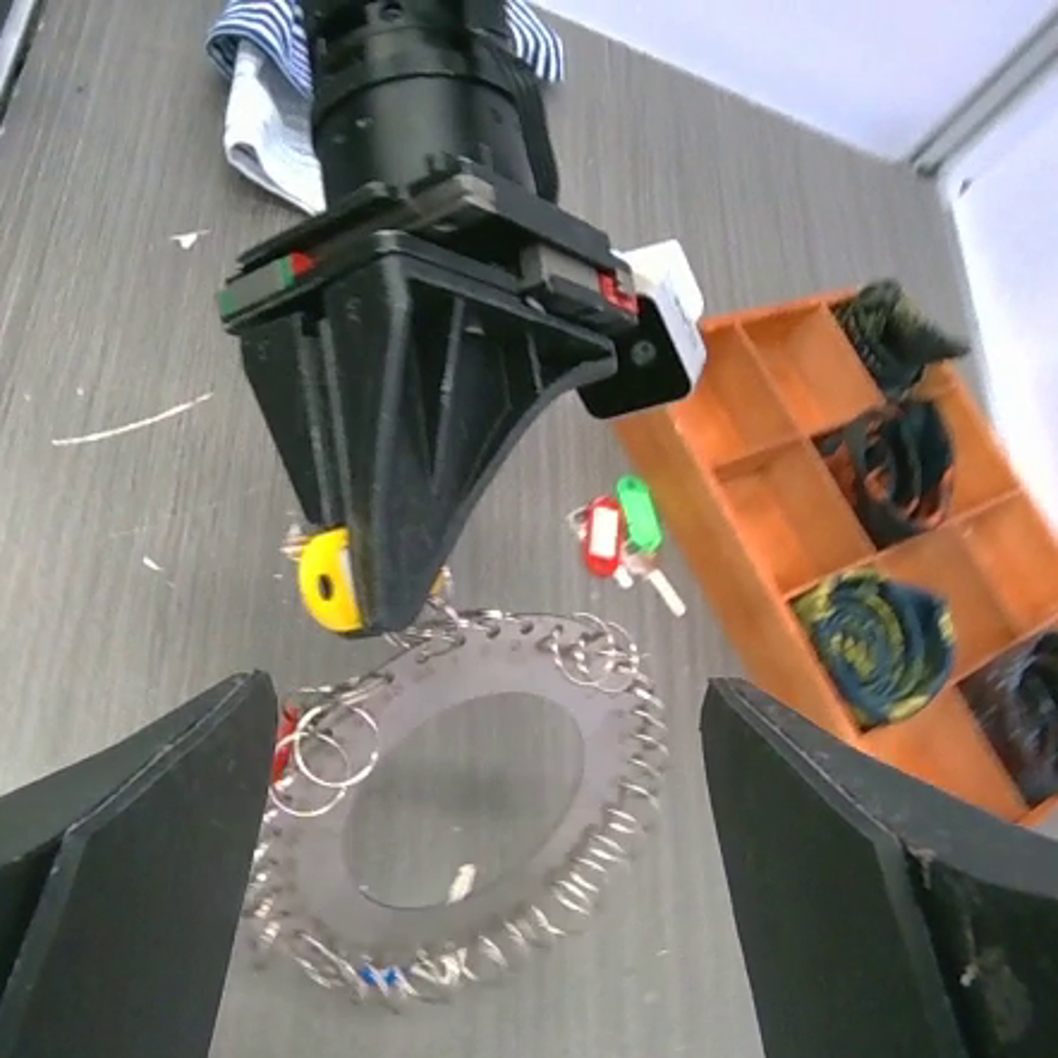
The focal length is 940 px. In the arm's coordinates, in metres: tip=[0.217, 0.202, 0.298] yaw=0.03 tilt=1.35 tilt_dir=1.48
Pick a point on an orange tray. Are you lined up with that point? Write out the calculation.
Orange tray: pixel (716, 477)
Where the gripper would land if it went straight down: (174, 902)
Error right in the image ≈ 0.271 m
Error up in the image ≈ 0.252 m
Image right, in the arm's axes = (cos(yaw), sin(yaw)) = (cos(0.03), sin(0.03)) = (1.000, 0.030)
Image up, in the arm's axes = (-sin(yaw), cos(yaw)) = (-0.030, 1.000)
Move = error right × image right + error up × image up = 0.271 × (1.000, 0.030) + 0.252 × (-0.030, 1.000) = (0.263, 0.260) m
Target = tip + move = (0.217, 0.202) + (0.263, 0.260) = (0.480, 0.462) m
Distance to move = √(0.263² + 0.260²) = 0.370 m
Lined up (within 0.02 m)? 0.370 ≥ 0.02, so no
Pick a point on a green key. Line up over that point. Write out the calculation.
Green key: pixel (642, 525)
Where the gripper would land if it went straight down: (174, 902)
Error right in the image ≈ 0.229 m
Error up in the image ≈ 0.219 m
Image right, in the arm's axes = (cos(yaw), sin(yaw)) = (cos(0.03), sin(0.03)) = (1.000, 0.030)
Image up, in the arm's axes = (-sin(yaw), cos(yaw)) = (-0.030, 1.000)
Move = error right × image right + error up × image up = 0.229 × (1.000, 0.030) + 0.219 × (-0.030, 1.000) = (0.222, 0.226) m
Target = tip + move = (0.217, 0.202) + (0.222, 0.226) = (0.439, 0.428) m
Distance to move = √(0.222² + 0.226²) = 0.317 m
Lined up before the move (within 0.02 m)? 0.317 ≥ 0.02, so no
